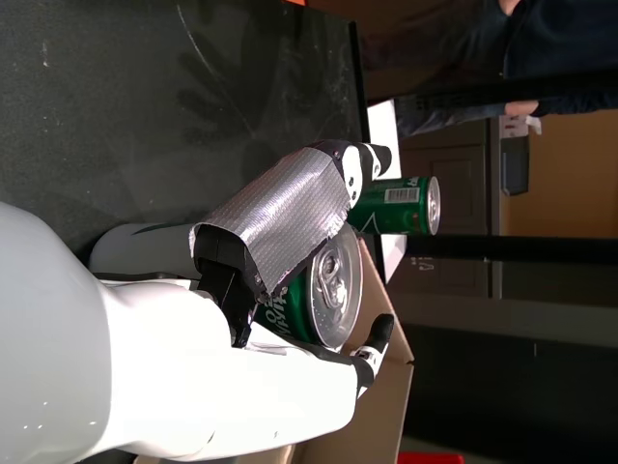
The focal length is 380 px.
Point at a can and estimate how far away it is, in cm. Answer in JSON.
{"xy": [398, 205], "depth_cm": 32.1}
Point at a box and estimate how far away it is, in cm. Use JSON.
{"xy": [370, 439], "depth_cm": 37.9}
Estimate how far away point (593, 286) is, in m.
2.072
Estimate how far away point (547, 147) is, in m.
2.013
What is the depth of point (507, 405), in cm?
224.6
